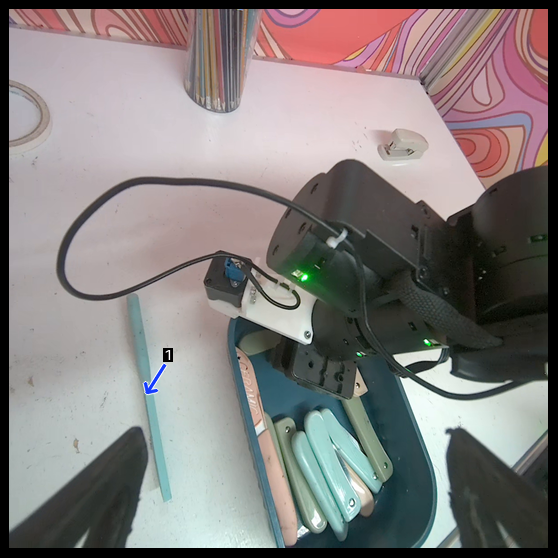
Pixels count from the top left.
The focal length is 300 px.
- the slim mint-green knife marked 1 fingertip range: 8.8 inches.
